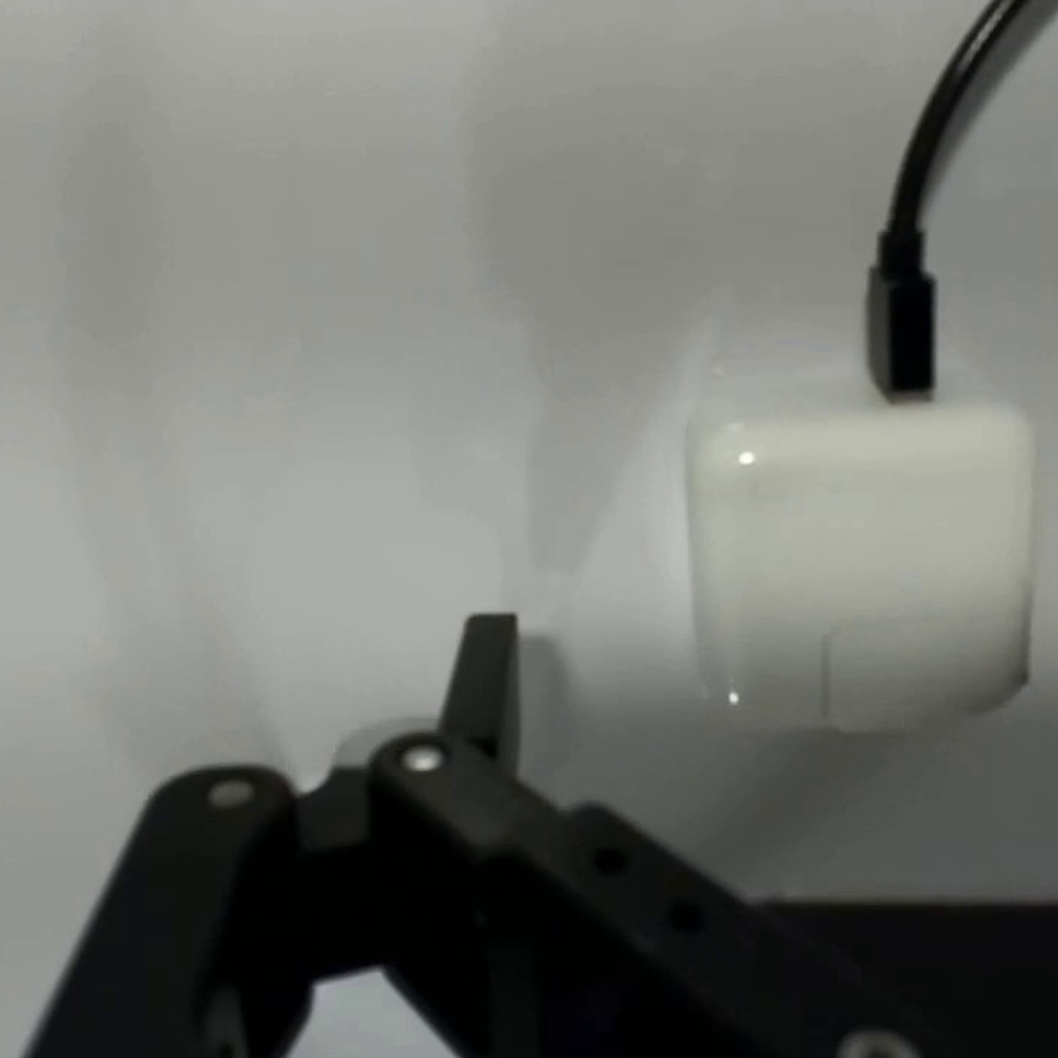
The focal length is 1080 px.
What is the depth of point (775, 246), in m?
0.16
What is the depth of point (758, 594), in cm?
15.0
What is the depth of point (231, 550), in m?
0.18
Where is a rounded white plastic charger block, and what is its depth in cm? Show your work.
Pixel: (864, 565)
Opposite edges: (691, 575), (1032, 563)
Span in the image = √((1032 − 691)² + (575 − 563)²) = 341 px
True span ≈ 4.6 cm
Depth = focal length × true span ÷ span in the image = 1080 × 4.6 ÷ 341 = 14.6 cm
